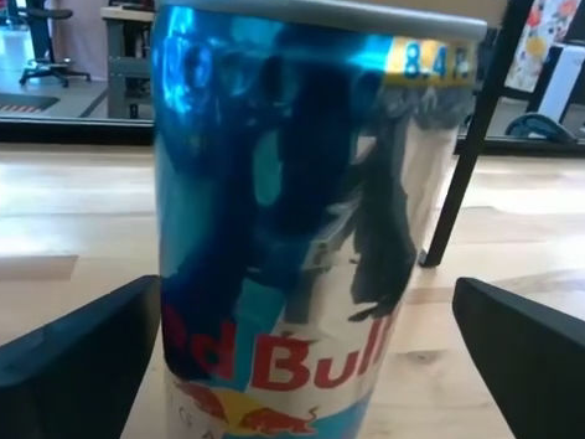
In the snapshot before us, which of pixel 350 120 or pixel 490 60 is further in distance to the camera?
pixel 490 60

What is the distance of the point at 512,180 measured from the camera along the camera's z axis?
0.41 m

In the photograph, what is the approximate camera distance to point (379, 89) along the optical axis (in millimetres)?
53

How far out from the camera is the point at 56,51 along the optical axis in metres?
3.70

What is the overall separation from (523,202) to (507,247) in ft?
0.33

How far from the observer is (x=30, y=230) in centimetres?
23.3

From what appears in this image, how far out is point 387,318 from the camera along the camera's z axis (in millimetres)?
76

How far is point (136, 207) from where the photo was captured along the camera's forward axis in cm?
27.1

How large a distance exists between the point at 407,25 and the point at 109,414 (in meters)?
0.09

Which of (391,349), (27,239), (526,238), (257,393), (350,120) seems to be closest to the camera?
(350,120)

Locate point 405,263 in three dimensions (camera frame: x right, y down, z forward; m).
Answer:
(0.020, 0.008, 0.072)

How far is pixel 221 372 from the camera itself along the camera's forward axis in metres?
0.07

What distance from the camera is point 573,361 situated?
72 millimetres

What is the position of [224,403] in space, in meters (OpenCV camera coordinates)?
(-0.013, 0.036, 0.077)

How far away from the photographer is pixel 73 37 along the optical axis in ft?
12.03

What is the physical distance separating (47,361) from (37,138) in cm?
36.5

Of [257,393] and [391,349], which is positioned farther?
[391,349]

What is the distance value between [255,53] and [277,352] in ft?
0.16

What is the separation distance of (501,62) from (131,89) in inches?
131.38

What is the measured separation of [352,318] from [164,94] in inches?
1.89

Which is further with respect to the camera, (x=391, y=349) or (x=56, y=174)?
(x=56, y=174)

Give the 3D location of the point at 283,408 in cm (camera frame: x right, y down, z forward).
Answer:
(-0.2, 3.6, 7.6)

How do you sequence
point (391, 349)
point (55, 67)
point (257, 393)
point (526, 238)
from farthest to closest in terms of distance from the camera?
point (55, 67) > point (526, 238) > point (391, 349) > point (257, 393)
